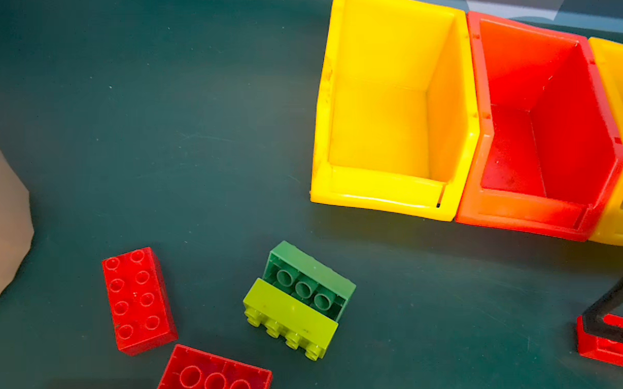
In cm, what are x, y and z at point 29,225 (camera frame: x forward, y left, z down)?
(27.5, 20.2, 2.4)

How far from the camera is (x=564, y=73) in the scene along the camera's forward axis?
328 millimetres

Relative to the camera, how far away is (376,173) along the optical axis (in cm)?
26.7

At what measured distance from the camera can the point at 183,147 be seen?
32.9 cm

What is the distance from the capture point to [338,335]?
0.812ft

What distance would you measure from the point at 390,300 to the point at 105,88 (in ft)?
1.03

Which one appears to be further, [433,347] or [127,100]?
[127,100]

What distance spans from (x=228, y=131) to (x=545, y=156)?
1.010 feet

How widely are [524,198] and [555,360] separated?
12.5cm

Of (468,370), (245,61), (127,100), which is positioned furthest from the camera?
(245,61)

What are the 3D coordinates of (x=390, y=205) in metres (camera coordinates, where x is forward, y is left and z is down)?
(0.274, -0.064, 0.010)

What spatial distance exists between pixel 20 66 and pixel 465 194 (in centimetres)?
40.6

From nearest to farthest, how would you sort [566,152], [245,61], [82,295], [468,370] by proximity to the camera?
1. [468,370]
2. [82,295]
3. [566,152]
4. [245,61]

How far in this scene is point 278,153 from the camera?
332mm

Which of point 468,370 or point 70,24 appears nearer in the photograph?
point 468,370

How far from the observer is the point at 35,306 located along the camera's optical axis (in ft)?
0.83

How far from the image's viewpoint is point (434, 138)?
331 millimetres

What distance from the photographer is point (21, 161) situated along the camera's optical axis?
31.2 cm

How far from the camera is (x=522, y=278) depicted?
27.7 cm

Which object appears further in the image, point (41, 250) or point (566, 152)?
point (566, 152)

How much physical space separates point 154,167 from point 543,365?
35.4 centimetres

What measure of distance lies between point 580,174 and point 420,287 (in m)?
0.16

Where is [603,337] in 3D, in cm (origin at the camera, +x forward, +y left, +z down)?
(21.3, -20.9, 9.4)
